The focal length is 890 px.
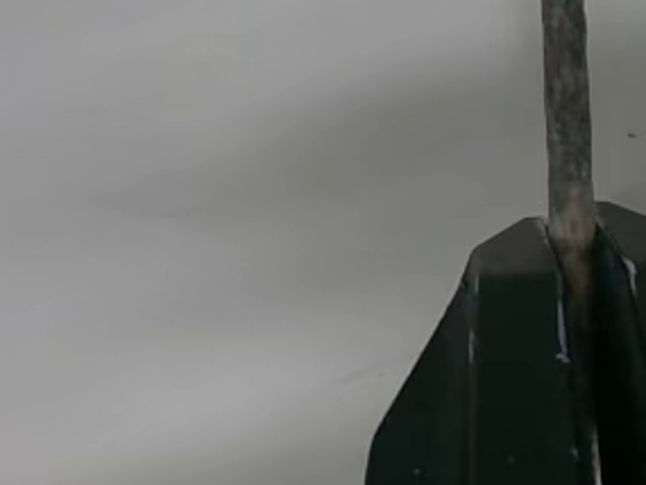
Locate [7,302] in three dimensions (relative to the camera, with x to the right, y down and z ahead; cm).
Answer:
(-3.6, 0.7, 11.3)

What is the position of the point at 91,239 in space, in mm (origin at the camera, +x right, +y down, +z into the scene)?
(-27, -1, 111)

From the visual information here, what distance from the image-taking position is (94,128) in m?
0.111

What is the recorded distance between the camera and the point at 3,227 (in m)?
0.112

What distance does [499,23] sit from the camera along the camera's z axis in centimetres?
10.2

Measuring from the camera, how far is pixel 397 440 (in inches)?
2.70

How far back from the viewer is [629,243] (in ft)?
0.271

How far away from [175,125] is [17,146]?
19 mm

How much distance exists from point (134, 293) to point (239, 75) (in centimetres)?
2.9

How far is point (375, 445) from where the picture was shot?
69 millimetres

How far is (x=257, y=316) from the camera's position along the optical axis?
0.109 meters

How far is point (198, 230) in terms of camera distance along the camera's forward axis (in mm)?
110

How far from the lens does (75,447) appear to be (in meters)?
0.112

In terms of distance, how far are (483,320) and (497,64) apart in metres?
0.041

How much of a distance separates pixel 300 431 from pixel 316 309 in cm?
1.5

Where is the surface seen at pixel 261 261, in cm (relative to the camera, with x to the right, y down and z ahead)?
(-0.7, 0.2, 10.9)

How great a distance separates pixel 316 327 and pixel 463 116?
0.100 ft
